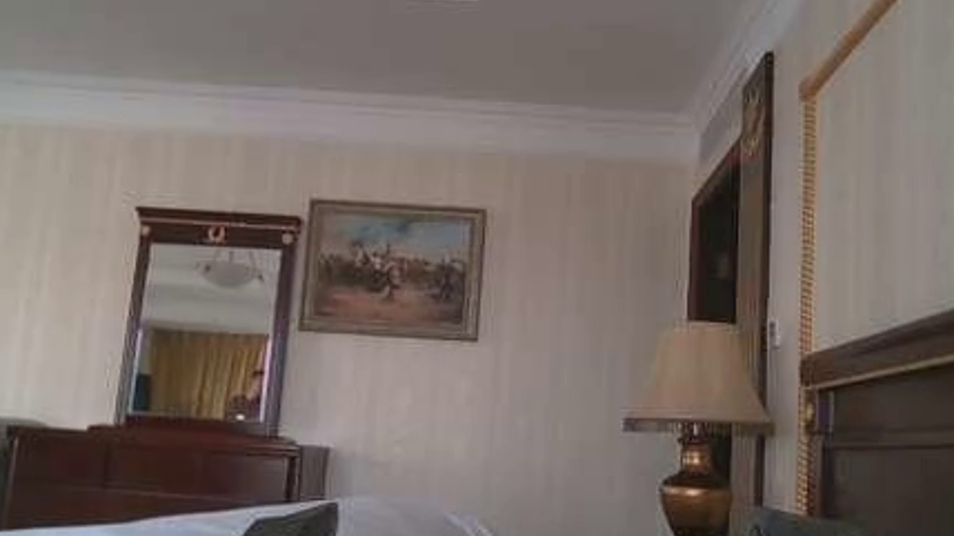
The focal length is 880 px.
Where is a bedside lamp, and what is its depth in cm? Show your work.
Position in the image: (699, 394)
Edges: (668, 331), (728, 522)
Apparent size = sqrt((728 - 668)**2 + (522 - 331)**2) = 200 px
True size ~ 57.2 cm
Distance = focal length * true size / apparent size = 880 * 57.2 / 200 = 251.7 cm
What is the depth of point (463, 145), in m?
4.012
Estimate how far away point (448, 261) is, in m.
3.923
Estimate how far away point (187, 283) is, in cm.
386.2
